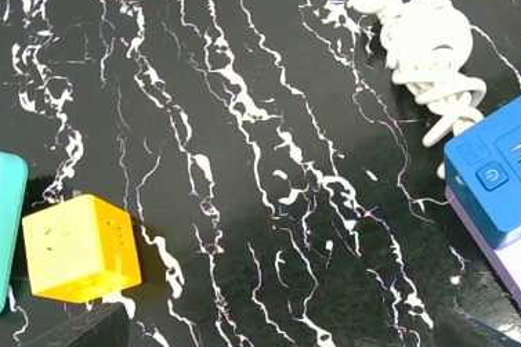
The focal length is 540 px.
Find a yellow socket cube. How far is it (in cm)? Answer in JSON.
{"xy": [83, 260], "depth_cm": 37.1}
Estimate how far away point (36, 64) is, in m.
0.496
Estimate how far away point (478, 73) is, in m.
0.388
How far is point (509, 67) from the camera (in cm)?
38.3
